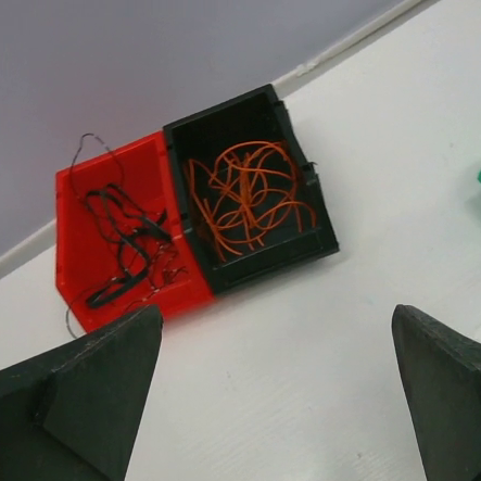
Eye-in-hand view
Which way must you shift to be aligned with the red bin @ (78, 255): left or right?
left

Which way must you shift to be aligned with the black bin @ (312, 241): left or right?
right

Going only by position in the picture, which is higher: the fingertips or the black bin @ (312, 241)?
the black bin @ (312, 241)

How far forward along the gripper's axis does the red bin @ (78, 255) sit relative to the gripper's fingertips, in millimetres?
174 millimetres

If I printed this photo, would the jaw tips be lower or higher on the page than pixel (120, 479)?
higher

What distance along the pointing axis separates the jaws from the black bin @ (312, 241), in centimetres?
16.7 centimetres

